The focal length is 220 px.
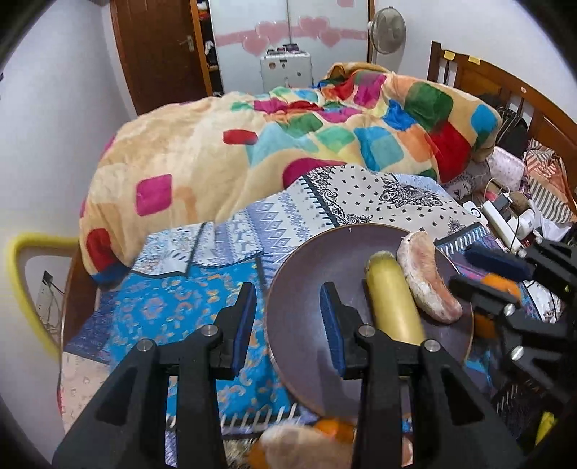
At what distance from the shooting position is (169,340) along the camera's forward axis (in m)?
0.178

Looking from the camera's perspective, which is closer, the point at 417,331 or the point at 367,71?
the point at 417,331

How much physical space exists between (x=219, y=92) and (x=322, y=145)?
1.613 meters

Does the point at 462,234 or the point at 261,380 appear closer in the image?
the point at 261,380

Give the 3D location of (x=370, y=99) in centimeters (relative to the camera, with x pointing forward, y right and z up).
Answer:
(63.9, 28.6, 46.5)

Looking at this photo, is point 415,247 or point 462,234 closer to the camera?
point 415,247

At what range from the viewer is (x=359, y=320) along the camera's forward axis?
8.3 centimetres

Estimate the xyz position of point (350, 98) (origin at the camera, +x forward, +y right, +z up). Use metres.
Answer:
(0.735, 0.242, 0.528)

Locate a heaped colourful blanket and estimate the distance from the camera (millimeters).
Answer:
[289, 144], 395 millimeters

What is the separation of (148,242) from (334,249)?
1.009 feet

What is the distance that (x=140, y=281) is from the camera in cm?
26.8

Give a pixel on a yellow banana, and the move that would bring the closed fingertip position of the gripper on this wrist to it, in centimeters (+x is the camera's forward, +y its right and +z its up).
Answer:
[393, 299], offset (2.2, 8.1, -1.7)

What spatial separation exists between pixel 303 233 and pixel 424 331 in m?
0.208

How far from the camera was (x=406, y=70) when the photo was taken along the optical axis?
1233 mm

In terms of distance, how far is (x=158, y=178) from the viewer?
393 millimetres

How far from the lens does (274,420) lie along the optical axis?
5.11 inches

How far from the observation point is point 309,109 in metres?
0.640

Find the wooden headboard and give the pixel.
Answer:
(480, 76)

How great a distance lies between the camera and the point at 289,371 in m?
0.145

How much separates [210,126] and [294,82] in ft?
3.595

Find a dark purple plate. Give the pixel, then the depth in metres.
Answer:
[299, 274], 0.204 metres
